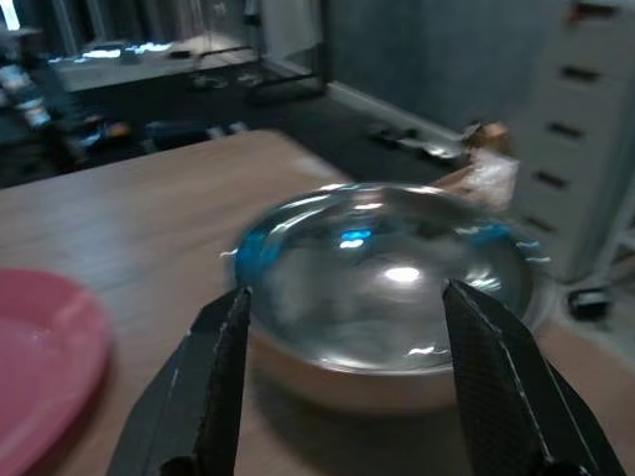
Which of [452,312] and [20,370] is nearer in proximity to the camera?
[452,312]

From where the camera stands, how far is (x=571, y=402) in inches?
2.89

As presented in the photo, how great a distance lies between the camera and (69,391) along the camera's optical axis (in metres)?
0.27

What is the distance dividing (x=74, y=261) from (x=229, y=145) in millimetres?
247

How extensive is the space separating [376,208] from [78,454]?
0.686 feet

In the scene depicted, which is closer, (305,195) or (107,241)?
(305,195)

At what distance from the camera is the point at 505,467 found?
2.95 inches

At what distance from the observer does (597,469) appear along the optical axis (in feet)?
0.21

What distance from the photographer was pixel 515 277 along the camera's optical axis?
263mm

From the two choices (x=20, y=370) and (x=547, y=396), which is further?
(x=20, y=370)

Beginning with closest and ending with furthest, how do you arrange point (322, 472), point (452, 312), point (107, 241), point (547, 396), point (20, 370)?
1. point (547, 396)
2. point (452, 312)
3. point (322, 472)
4. point (20, 370)
5. point (107, 241)

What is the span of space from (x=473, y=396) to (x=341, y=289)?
7.15 inches

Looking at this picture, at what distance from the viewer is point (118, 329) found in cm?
32.2

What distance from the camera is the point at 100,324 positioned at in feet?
1.00

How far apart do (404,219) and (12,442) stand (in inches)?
9.32

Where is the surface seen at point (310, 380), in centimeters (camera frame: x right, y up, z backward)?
(-0.3, -6.2, -21.8)

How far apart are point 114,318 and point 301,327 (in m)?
0.15

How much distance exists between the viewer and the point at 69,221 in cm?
44.2

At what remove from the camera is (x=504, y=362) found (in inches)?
3.15

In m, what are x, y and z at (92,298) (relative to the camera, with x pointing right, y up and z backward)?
(-0.146, -0.040, -0.324)

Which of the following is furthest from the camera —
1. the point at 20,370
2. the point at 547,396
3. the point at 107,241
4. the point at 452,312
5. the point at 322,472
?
the point at 107,241

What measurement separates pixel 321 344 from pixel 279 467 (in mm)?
62

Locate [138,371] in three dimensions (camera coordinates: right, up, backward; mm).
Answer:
(-104, -78, -291)
